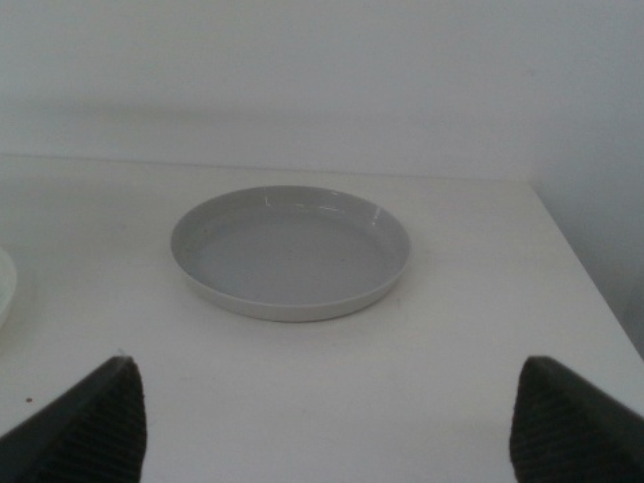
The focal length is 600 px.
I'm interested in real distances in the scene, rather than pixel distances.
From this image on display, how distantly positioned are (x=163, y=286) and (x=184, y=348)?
0.07 meters

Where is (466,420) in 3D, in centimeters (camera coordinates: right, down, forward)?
(7.9, 9.9, 33.9)

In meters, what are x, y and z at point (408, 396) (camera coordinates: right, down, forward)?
(0.050, 0.089, 0.351)

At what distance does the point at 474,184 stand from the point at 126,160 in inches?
14.18

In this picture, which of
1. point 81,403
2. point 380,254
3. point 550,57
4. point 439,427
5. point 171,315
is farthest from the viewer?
point 550,57

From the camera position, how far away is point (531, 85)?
58.8cm

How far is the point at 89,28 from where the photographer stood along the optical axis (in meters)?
0.56

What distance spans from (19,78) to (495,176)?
48.6cm

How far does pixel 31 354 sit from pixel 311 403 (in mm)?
172

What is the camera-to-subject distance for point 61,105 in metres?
0.60

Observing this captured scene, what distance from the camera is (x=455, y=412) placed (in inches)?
13.52

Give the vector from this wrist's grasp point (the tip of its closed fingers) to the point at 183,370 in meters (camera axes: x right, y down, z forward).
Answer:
(-0.083, 0.044, 0.237)

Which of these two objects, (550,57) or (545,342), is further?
(550,57)

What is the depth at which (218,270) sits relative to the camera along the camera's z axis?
44.8cm

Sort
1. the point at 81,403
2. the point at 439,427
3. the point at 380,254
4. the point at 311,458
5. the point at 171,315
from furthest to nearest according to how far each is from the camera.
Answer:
the point at 380,254
the point at 171,315
the point at 439,427
the point at 311,458
the point at 81,403

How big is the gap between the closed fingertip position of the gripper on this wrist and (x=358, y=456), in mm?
207

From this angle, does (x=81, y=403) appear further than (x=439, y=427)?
No

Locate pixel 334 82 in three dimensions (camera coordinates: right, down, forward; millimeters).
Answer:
(12, -153, 585)

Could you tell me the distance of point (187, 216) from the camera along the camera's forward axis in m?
0.48

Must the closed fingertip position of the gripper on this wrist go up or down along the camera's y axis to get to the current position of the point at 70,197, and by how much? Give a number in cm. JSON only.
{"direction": "up", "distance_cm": 7.3}

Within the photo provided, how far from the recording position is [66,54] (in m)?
0.57

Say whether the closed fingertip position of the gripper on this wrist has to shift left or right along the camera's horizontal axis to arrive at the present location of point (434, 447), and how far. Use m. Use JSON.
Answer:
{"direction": "right", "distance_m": 0.057}

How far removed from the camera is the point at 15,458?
7.7 cm

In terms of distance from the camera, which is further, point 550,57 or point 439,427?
point 550,57

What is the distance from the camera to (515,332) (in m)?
0.41

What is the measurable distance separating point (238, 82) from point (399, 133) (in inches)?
6.55

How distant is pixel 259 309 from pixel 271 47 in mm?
287
